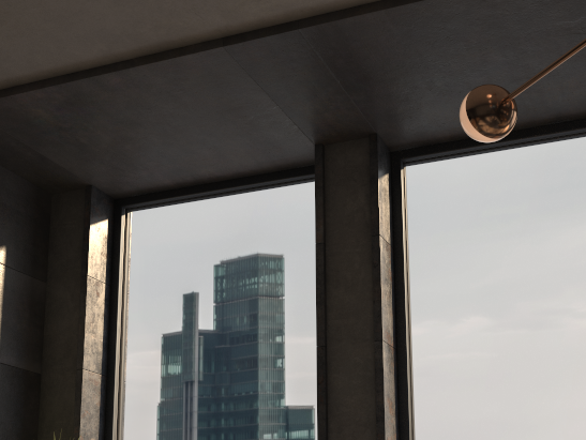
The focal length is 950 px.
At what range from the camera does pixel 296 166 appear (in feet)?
19.3

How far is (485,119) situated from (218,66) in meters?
1.93

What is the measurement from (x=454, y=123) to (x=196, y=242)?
5.90 ft

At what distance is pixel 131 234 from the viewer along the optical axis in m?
6.26

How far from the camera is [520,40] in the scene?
14.8 feet

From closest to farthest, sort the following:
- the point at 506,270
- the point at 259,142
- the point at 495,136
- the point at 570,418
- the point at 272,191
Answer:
the point at 495,136 → the point at 570,418 → the point at 506,270 → the point at 259,142 → the point at 272,191

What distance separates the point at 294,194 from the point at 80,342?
1594mm

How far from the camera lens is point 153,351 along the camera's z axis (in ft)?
19.4

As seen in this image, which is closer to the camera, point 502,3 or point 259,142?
point 502,3

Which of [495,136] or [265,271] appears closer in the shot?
[495,136]

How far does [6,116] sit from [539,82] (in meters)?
2.82

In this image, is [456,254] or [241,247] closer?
[456,254]

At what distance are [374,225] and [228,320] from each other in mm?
1145

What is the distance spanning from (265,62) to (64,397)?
8.07 ft

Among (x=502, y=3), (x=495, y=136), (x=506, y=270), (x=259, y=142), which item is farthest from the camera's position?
(x=259, y=142)

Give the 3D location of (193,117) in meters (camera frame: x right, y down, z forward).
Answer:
(-0.54, -0.55, 5.25)

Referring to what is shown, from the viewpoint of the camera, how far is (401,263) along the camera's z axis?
17.7 feet

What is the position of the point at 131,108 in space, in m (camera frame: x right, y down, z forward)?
(-0.86, -0.58, 5.15)

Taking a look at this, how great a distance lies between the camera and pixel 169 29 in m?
4.53

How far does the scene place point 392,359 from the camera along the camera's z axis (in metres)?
5.14

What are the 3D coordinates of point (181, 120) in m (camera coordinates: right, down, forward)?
(-0.61, -0.54, 5.29)

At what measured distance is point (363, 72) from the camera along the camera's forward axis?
4.80 metres

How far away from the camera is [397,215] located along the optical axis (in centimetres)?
551
